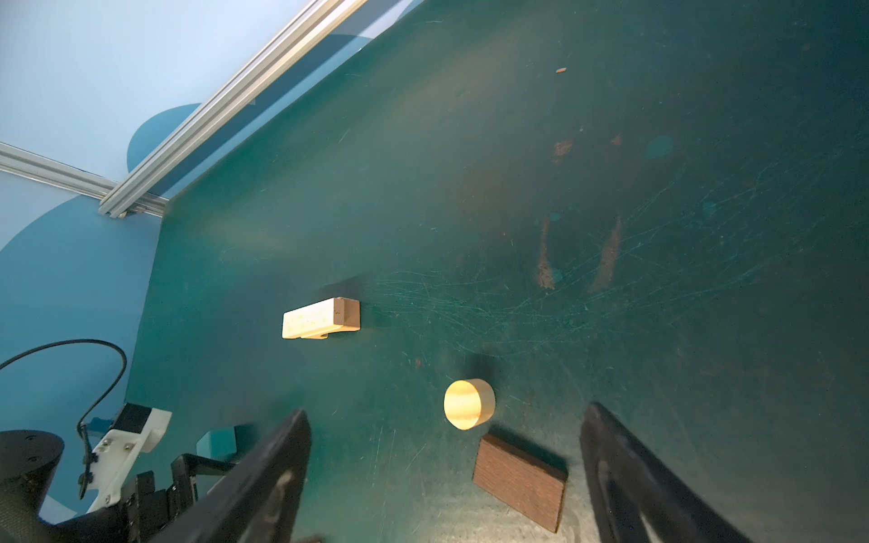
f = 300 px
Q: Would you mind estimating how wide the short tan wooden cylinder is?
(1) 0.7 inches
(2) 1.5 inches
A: (2) 1.5 inches
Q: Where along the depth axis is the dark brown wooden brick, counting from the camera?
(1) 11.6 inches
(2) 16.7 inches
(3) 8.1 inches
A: (3) 8.1 inches
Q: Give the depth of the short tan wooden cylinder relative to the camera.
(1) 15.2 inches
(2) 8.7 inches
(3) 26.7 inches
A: (2) 8.7 inches
